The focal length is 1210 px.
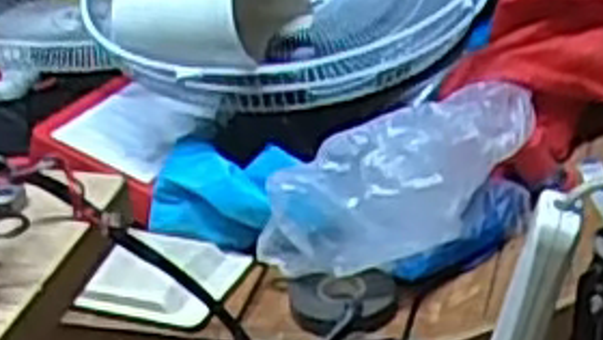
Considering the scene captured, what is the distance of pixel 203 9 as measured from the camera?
3.870 ft

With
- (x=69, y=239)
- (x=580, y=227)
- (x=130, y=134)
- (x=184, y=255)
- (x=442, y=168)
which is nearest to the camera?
(x=69, y=239)

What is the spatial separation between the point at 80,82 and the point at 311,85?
387 millimetres

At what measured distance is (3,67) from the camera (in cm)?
134.3

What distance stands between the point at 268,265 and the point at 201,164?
0.12 meters

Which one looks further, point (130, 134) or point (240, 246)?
point (130, 134)

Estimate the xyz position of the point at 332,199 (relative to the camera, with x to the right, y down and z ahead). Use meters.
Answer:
(0.027, 0.025, 1.035)

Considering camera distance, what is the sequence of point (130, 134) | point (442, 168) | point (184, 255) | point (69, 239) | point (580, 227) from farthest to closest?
point (130, 134), point (184, 255), point (442, 168), point (580, 227), point (69, 239)

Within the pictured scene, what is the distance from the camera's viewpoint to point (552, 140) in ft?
3.79

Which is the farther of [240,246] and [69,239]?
[240,246]

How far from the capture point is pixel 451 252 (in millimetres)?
1088

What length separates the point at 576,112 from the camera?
1166mm

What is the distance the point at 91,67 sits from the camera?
1355 mm

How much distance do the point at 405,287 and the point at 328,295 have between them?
2.80 inches

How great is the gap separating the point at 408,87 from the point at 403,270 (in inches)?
8.26

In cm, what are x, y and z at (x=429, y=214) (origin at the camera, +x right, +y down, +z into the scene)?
(11.2, 3.9, 105.4)

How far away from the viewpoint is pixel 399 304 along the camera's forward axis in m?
1.06

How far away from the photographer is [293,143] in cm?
121.5

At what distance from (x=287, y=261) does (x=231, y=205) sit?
0.297 ft

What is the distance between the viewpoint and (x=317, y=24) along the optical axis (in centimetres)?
120.4

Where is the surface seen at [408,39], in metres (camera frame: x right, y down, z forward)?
(0.102, -0.124, 1.149)

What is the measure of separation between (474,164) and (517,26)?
19.6 centimetres

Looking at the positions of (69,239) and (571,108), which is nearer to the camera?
(69,239)
